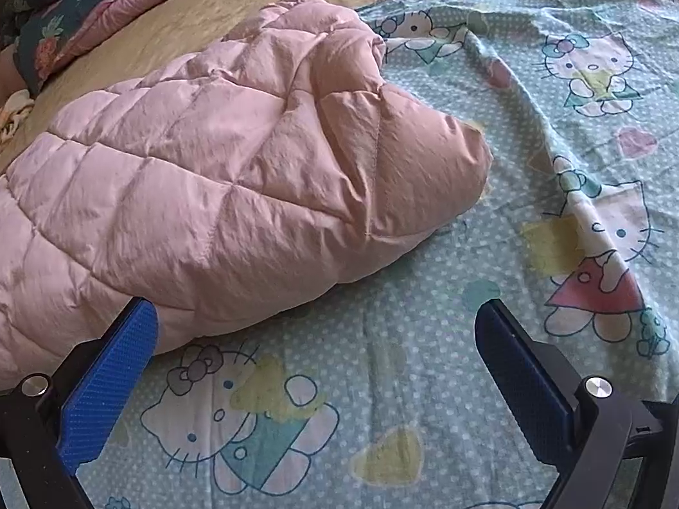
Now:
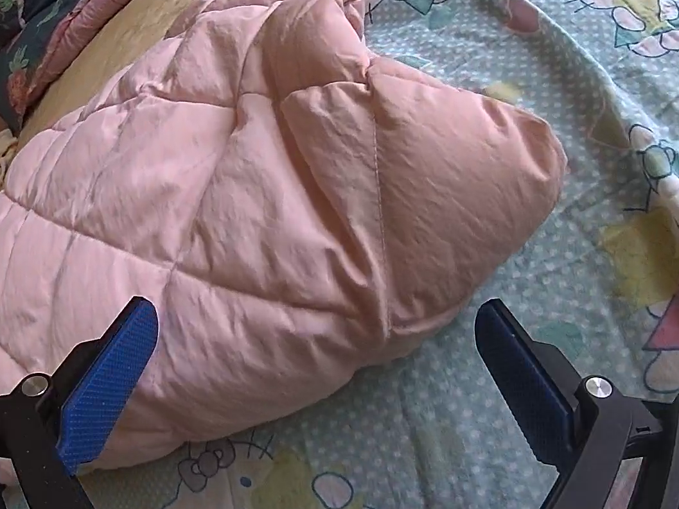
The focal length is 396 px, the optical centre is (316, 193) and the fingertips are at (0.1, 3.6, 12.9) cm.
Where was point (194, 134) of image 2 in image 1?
[255, 109]
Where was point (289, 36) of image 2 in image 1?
[334, 58]
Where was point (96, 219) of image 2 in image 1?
[174, 148]
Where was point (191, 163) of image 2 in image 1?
[252, 125]
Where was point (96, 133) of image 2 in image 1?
[173, 95]
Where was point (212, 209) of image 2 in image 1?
[270, 150]
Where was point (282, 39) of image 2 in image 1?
[329, 59]
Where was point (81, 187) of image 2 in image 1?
[156, 130]
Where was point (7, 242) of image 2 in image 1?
[66, 166]
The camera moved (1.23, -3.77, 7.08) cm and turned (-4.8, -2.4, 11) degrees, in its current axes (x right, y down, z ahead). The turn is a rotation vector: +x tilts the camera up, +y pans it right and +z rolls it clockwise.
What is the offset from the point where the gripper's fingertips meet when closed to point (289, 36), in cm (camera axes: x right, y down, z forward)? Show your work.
Match in image 1: (334, 58)
Lens distortion: small
Corrected for the turn = (334, 58) rotated by (4.8, 2.4, -11) degrees = (321, 17)
Parallax in x = 321 - 289 = 32 px
Pixels from centre = 321 - 316 = 5 px
Depth = (focal length · move right - pixels from centre · move ahead) / parallax = (396 · 1.23 - 5 · 7.08) / 32 = (487.08 - 35.4) / 32 = 451.68 / 32 = 14.1 cm
Right of the camera ≈ -1.0 cm
Down from the camera ≈ -6.0 cm
Offset = (right, down, depth) - fingertips = (-1.0, -6.0, 14.1) - (0.1, 3.6, 12.9) = (-1.1, -9.6, 1.2) cm
Between the fingers? no
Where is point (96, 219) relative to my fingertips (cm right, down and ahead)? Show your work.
Match in image 1: (174, 148)
Lens distortion: too large to triangulate
Depth by eye ≈ 14.2 cm
Right of the camera ≈ -8.9 cm
Down from the camera ≈ 1.0 cm
Offset = (right, down, depth) - fingertips = (-8.9, 1.0, 14.2) - (0.1, 3.6, 12.9) = (-9.0, -2.6, 1.3) cm
Between the fingers? no
